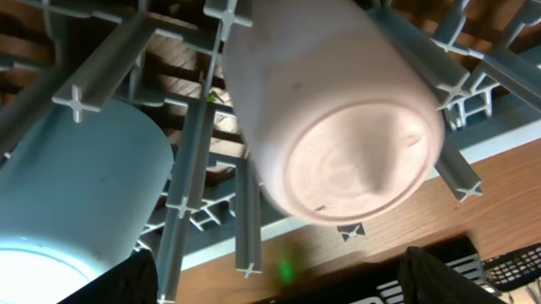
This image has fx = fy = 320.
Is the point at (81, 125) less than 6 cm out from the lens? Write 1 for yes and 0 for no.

0

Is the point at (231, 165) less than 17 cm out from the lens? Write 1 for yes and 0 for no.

0

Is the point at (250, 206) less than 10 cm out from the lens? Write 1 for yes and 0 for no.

0

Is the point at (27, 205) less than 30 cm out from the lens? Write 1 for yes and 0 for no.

1

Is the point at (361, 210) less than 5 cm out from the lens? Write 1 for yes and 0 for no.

0

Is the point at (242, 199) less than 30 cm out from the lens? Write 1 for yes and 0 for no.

1

